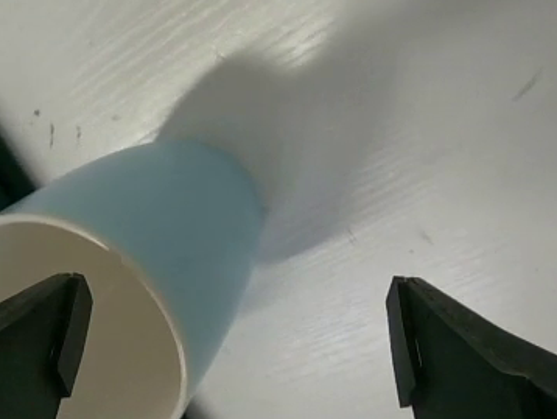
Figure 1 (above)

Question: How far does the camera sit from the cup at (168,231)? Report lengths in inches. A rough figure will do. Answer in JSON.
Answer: {"estimate_in": 7}

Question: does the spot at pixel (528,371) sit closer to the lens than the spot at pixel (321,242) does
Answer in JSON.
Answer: {"estimate": true}

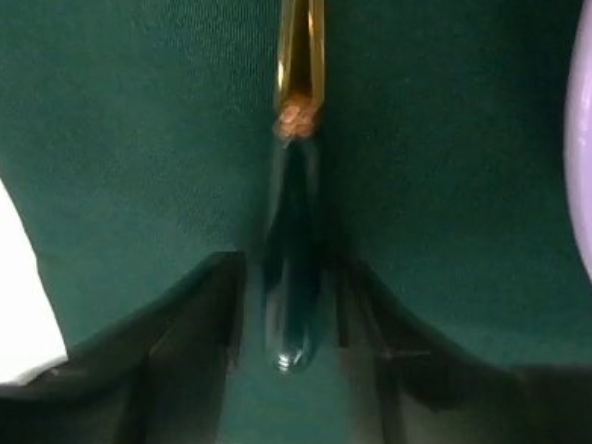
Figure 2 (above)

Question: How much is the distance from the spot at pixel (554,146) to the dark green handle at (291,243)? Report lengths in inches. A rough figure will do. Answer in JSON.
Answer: {"estimate_in": 2}

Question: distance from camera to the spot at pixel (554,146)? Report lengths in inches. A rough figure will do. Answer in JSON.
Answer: {"estimate_in": 5}

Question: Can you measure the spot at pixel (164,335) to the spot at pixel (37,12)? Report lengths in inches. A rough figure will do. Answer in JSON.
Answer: {"estimate_in": 3}

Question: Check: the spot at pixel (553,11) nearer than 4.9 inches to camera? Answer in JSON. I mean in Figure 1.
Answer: {"estimate": false}

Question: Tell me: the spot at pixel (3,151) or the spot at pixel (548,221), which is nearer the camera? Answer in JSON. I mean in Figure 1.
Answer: {"estimate": "spot at pixel (548,221)"}

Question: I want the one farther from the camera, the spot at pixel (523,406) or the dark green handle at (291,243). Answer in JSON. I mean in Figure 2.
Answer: {"estimate": "dark green handle at (291,243)"}

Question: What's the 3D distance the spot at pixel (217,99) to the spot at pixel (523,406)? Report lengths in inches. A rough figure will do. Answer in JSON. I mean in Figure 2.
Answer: {"estimate_in": 4}

